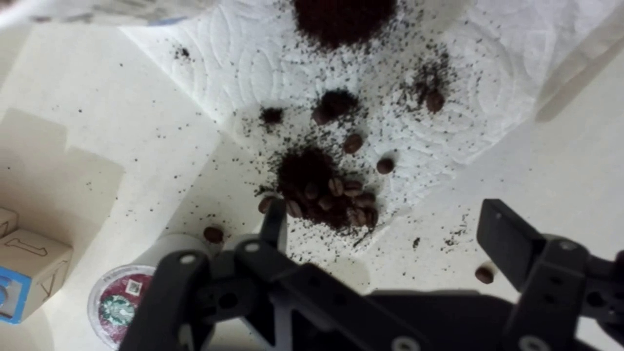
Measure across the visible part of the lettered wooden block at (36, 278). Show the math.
Actual span ≈ 4.0 cm
Edges: (36, 233), (36, 310)
Apparent span = 310 - 233 = 77 px
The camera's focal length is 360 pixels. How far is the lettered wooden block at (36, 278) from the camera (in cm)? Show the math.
Depth = focal length * actual span / apparent span = 360 * 4.0 / 77 = 18.7 cm
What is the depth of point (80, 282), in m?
0.203
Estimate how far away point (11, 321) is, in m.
0.175
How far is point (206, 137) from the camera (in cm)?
17.9
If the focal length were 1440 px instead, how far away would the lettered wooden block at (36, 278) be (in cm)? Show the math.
Depth = focal length * actual span / apparent span = 1440 * 4.0 / 77 = 74.8 cm
